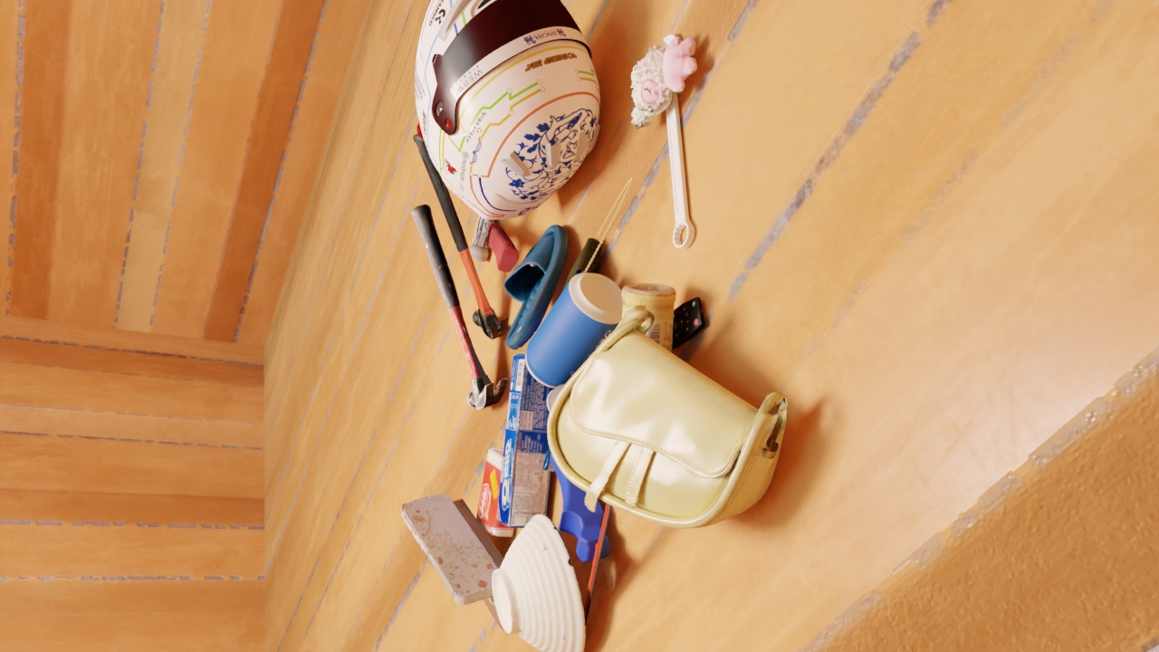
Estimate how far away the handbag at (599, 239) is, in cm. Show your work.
Edges: (631, 177), (576, 274)
Real size across the view ≈ 13.6 cm
Apparent size = sqrt((631 - 576)^2 + (274 - 177)^2) = 112 px
Focal length ≈ 830 px
Distance from the camera = focal length * real size / apparent size = 830 * 13.6 / 112 = 100.8 cm
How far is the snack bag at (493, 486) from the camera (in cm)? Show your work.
Edges: (490, 447), (504, 537)
Real size across the view ≈ 13.1 cm
Apparent size = sqrt((504 - 490)^2 + (537 - 447)^2) = 91 px
Distance from the camera = focal length * real size / apparent size = 830 * 13.1 / 91 = 119.5 cm
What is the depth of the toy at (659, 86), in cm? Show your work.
Edges: (695, 40), (631, 114)
Real size across the view ≈ 11.0 cm
Apparent size = sqrt((695 - 631)^2 + (114 - 40)^2) = 98 px
Distance from the camera = focal length * real size / apparent size = 830 * 11.0 / 98 = 93.2 cm
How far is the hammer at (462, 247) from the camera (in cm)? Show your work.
Edges: (414, 135), (502, 335)
Real size across the view ≈ 32.7 cm
Apparent size = sqrt((502 - 414)^2 + (335 - 135)^2) = 219 px
Distance from the camera = focal length * real size / apparent size = 830 * 32.7 / 219 = 123.9 cm
